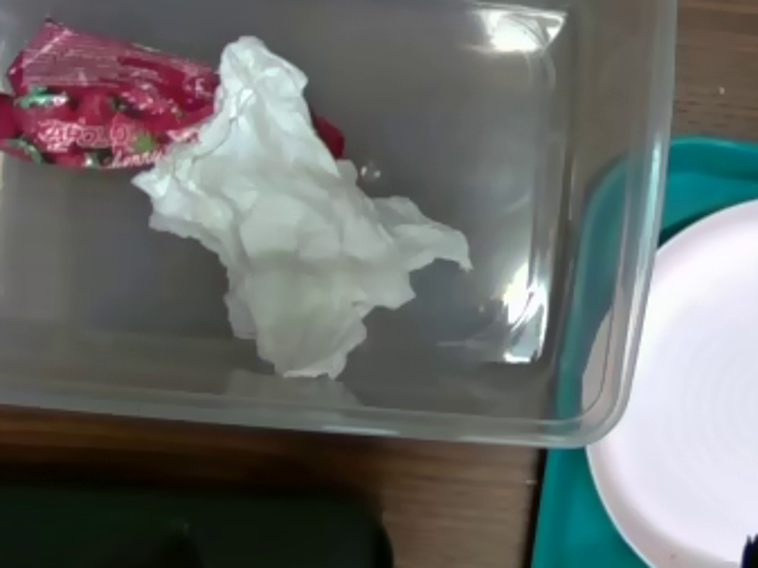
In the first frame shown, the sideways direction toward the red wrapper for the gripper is left.
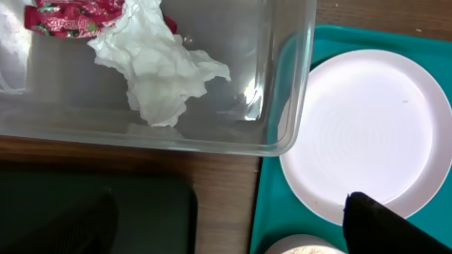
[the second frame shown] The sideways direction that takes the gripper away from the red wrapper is right.
